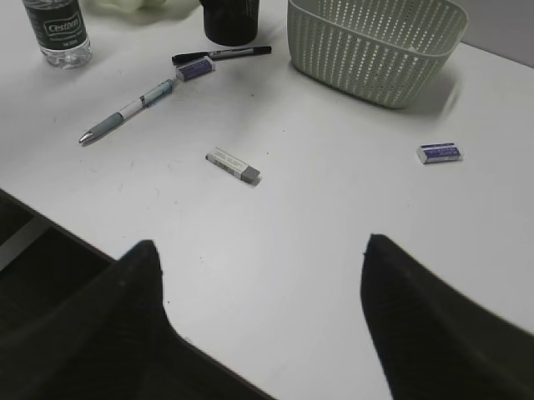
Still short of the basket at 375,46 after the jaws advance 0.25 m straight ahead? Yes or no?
yes
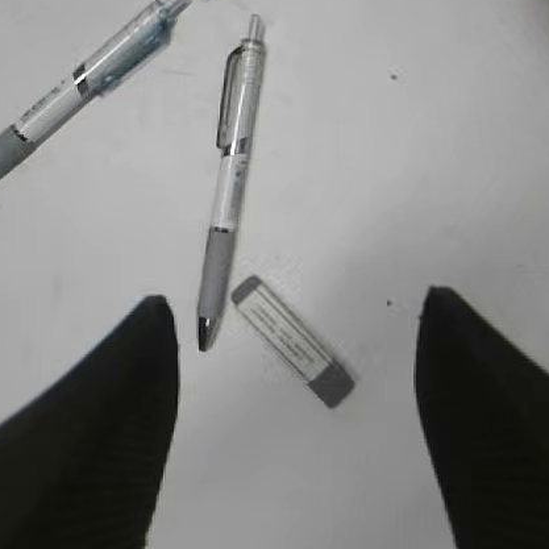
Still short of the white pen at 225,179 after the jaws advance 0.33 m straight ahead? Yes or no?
no
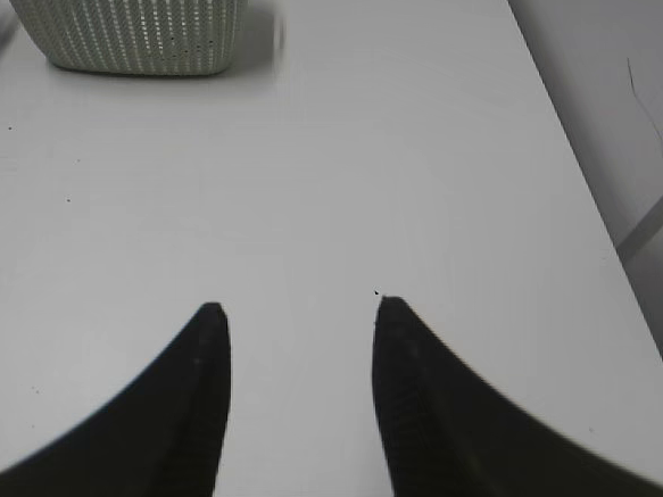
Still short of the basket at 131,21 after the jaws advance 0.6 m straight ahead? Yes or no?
no
